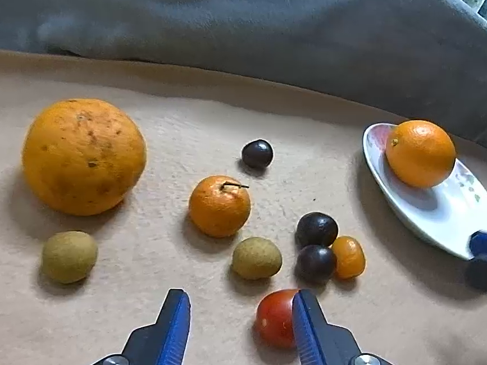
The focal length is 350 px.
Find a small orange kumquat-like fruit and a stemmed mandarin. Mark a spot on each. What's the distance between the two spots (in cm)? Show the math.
Small orange kumquat-like fruit: at (348, 256), depth ~ 20.9 cm
Stemmed mandarin: at (219, 206), depth ~ 19.3 cm
Offset in the image plane ~ 8.6 cm
Depth offset = 20.9 - 19.3 = 1.6 cm
Distance = sqrt(offset in the image plane**2 + depth offset**2) = sqrt(8.6**2 + 1.6**2) = 8.7 cm
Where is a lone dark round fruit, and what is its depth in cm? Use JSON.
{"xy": [257, 153], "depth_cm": 25.4}
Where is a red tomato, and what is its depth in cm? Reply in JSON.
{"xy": [275, 318], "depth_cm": 16.2}
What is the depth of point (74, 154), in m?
0.159
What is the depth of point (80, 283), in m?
0.162
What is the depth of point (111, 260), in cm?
17.7
